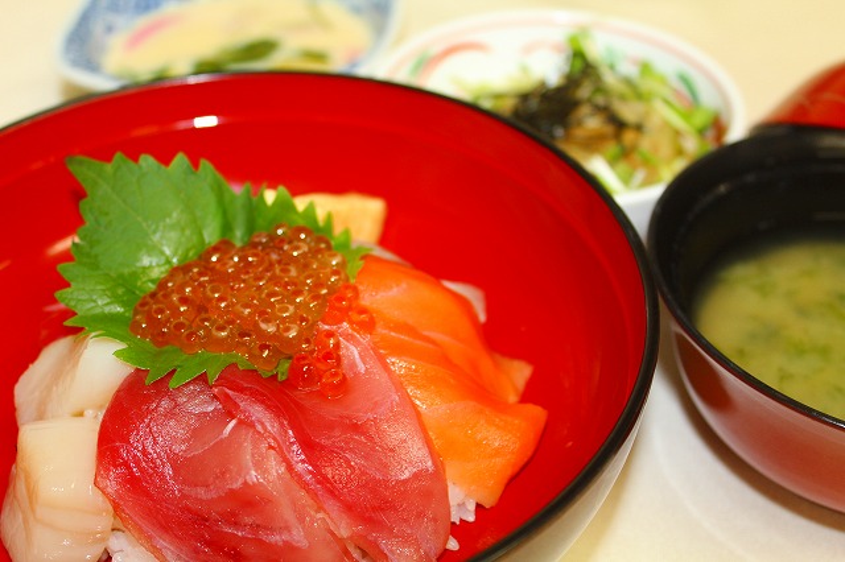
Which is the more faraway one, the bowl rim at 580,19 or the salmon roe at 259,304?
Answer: The bowl rim
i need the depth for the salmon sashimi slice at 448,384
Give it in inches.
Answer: 10.8 in
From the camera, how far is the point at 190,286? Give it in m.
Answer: 0.281 m
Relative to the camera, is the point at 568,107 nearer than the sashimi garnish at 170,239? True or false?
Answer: False
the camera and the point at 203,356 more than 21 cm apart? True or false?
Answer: True
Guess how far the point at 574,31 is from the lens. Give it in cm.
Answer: 44.2 cm
